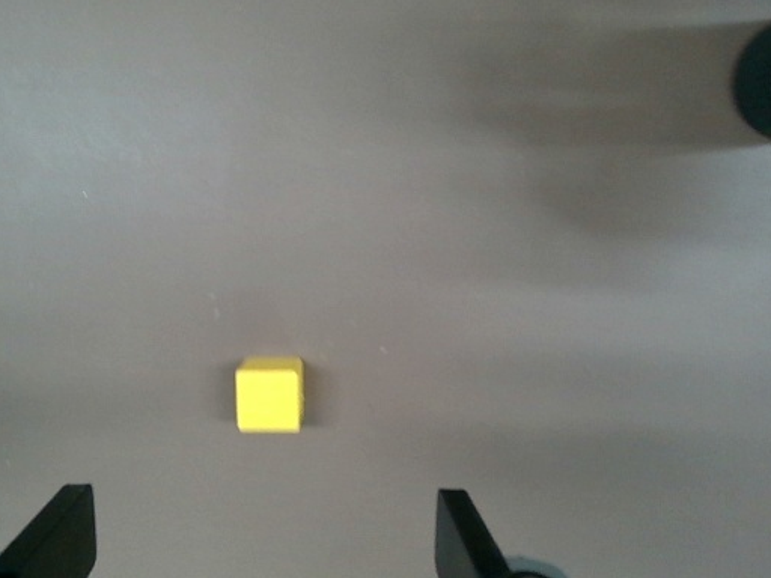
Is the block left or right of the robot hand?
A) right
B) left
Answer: B)
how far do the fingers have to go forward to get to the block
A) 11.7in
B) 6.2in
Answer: A)
